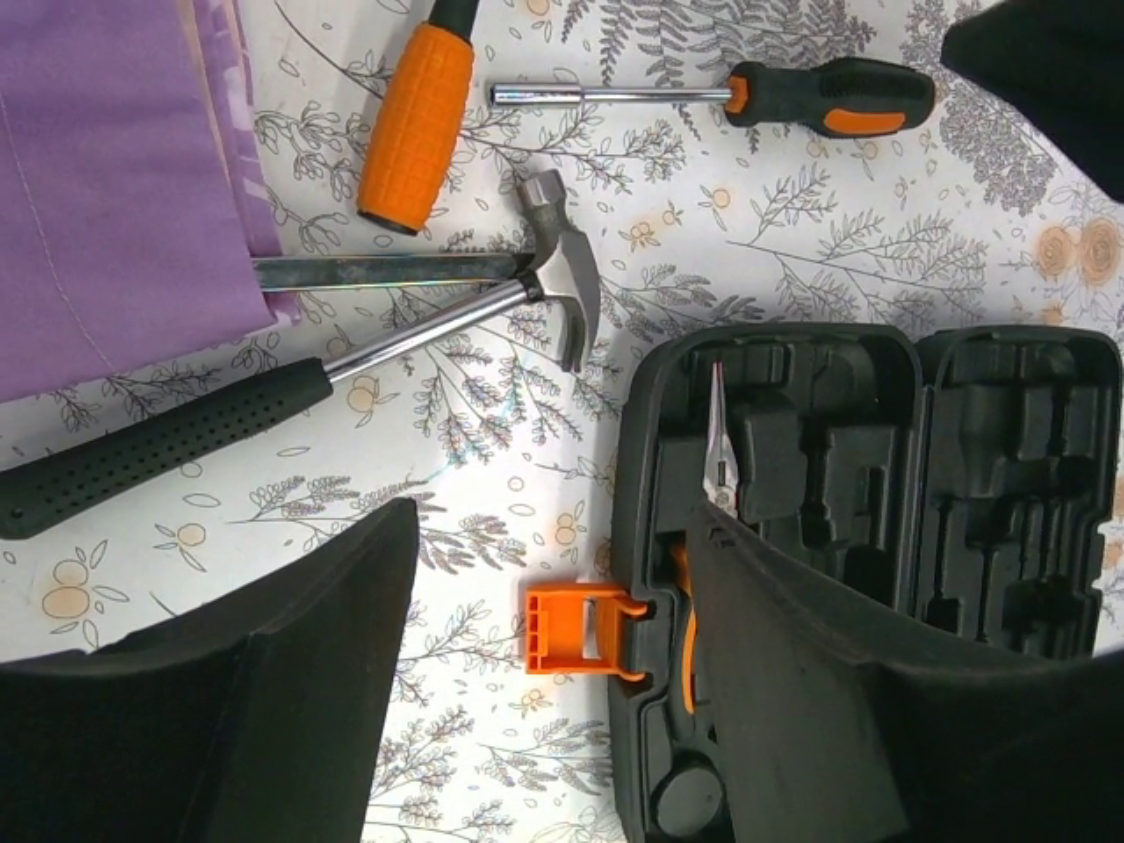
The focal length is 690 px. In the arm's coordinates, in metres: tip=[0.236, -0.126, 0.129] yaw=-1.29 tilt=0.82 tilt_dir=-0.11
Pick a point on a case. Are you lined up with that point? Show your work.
Case: at (935, 473)
Spot straight below the gripper: (431, 440)
Error right in the image ≈ 0.237 m
Error up in the image ≈ -0.025 m
Image right, in the arm's axes = (cos(yaw), sin(yaw)) = (cos(-1.29), sin(-1.29)) = (0.277, -0.961)
Image up, in the arm's axes = (-sin(yaw), cos(yaw)) = (0.961, 0.277)
Move = error right × image right + error up × image up = 0.237 × (0.277, -0.961) + (-0.025) × (0.961, 0.277) = (0.042, -0.235) m
Goal = tip + move = (0.236, -0.126) + (0.042, -0.235) = (0.278, -0.361) m
Distance to move = √(0.042² + (-0.235)²) = 0.239 m
Lined up (within 0.02 m)? 0.239 ≥ 0.02, so no
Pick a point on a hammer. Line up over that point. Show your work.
Hammer: at (57, 487)
Spot straight below the gripper: (431, 440)
Error right in the image ≈ -0.117 m
Error up in the image ≈ -0.006 m
Image right, in the arm's axes = (cos(yaw), sin(yaw)) = (cos(-1.29), sin(-1.29)) = (0.277, -0.961)
Image up, in the arm's axes = (-sin(yaw), cos(yaw)) = (0.961, 0.277)
Move = error right × image right + error up × image up = -0.117 × (0.277, -0.961) + (-0.006) × (0.961, 0.277) = (-0.038, 0.111) m
Goal = tip + move = (0.236, -0.126) + (-0.038, 0.111) = (0.198, -0.015) m
Distance to move = √((-0.038)² + 0.111²) = 0.117 m
Already lined up (within 0.02 m)? 0.117 ≥ 0.02, so no
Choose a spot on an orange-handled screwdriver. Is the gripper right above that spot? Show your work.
Orange-handled screwdriver: at (427, 95)
Spot straight below the gripper: (431, 440)
Error right in the image ≈ -0.007 m
Error up in the image ≈ 0.114 m
Image right, in the arm's axes = (cos(yaw), sin(yaw)) = (cos(-1.29), sin(-1.29)) = (0.277, -0.961)
Image up, in the arm's axes = (-sin(yaw), cos(yaw)) = (0.961, 0.277)
Move = error right × image right + error up × image up = -0.007 × (0.277, -0.961) + 0.114 × (0.961, 0.277) = (0.108, 0.038) m
Goal = tip + move = (0.236, -0.126) + (0.108, 0.038) = (0.344, -0.088) m
Distance to move = √(0.108² + 0.038²) = 0.114 m
Lined up (within 0.02 m)? 0.114 ≥ 0.02, so no
